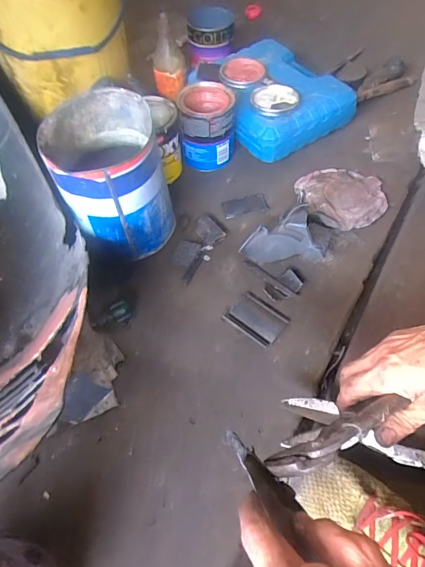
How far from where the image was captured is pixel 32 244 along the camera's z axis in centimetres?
62.6

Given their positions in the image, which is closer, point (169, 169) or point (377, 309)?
point (377, 309)

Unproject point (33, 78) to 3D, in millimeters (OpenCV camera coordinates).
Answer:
(-324, -370, 711)

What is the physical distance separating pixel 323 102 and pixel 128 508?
28.22 inches

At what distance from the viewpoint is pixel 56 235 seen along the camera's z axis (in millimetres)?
573

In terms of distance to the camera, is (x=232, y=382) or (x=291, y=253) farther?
(x=291, y=253)

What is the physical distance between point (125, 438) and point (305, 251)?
362 millimetres

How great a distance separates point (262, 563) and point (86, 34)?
80.4 cm

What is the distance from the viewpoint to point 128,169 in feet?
1.617

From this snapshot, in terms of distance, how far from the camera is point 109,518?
1.454 feet

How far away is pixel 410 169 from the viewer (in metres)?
0.731

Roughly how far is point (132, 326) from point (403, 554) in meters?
0.410

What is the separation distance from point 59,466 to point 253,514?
12.30 inches

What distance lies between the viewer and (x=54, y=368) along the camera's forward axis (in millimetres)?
303

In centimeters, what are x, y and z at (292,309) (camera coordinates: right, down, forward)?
(11.9, 3.8, 58.1)

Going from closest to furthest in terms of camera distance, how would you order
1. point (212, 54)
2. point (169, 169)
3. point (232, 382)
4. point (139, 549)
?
point (139, 549)
point (232, 382)
point (169, 169)
point (212, 54)

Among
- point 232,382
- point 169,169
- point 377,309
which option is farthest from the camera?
point 169,169

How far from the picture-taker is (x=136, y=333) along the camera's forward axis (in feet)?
1.889

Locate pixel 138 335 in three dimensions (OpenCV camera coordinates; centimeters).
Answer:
(-10.8, 7.5, 57.5)

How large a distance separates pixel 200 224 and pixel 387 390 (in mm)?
429

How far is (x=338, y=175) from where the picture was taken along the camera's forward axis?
717 mm

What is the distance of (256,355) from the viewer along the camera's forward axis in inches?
21.66

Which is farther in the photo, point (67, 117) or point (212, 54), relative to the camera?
point (212, 54)
